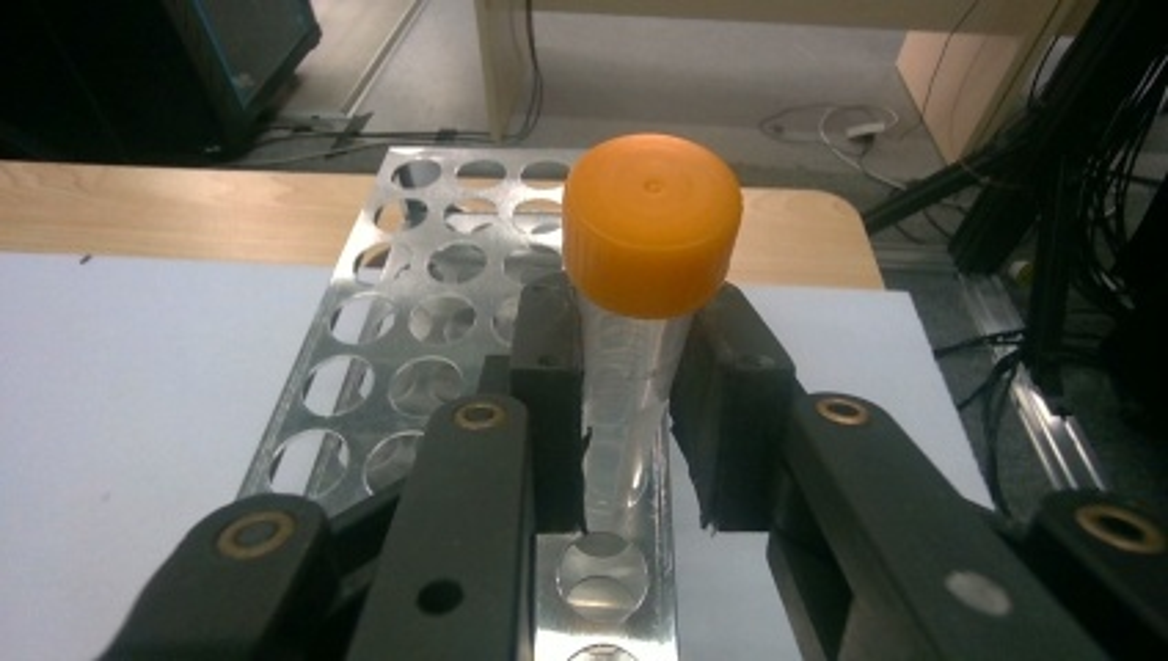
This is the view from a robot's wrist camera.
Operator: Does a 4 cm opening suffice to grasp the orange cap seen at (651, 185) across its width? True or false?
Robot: true
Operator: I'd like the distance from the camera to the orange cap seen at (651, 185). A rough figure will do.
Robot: about 6 cm
